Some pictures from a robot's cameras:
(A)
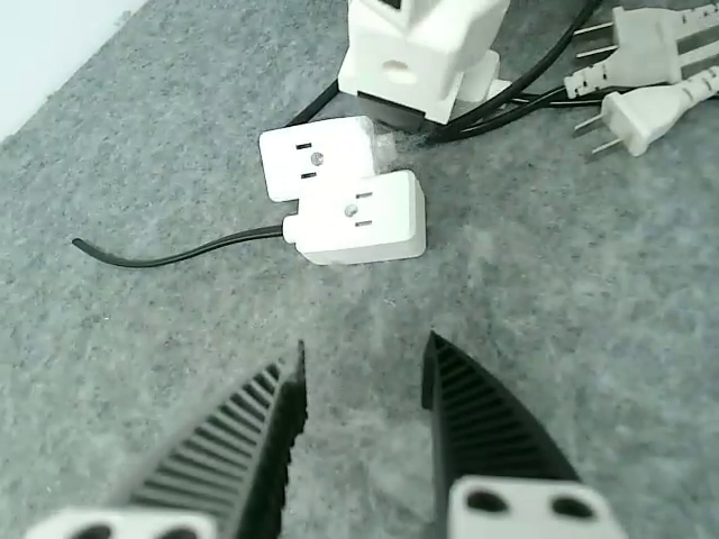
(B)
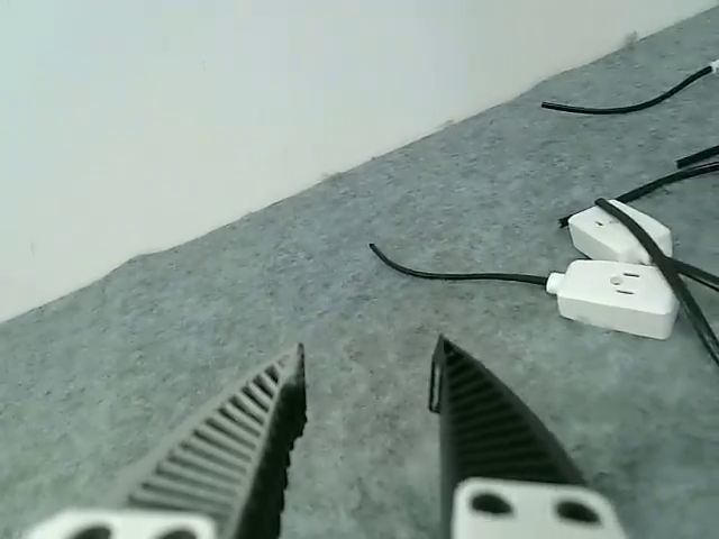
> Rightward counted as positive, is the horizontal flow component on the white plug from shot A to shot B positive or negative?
positive
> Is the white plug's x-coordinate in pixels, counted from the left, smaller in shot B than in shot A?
no
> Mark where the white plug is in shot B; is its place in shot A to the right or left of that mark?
left
